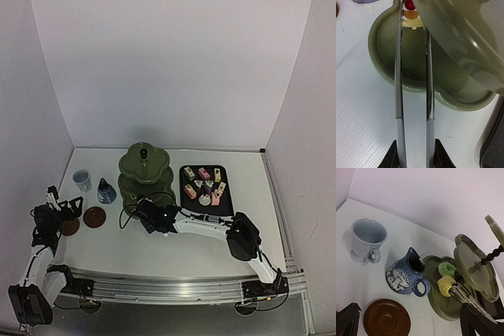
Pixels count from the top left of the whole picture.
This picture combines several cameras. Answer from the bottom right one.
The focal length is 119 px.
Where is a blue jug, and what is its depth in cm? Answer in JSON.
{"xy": [407, 273], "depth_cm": 26.6}
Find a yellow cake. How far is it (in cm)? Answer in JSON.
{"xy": [445, 285], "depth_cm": 32.6}
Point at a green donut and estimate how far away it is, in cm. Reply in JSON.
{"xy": [447, 269], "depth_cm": 41.3}
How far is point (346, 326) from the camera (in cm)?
7.3
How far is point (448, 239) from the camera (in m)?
0.664
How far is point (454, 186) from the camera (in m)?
0.451
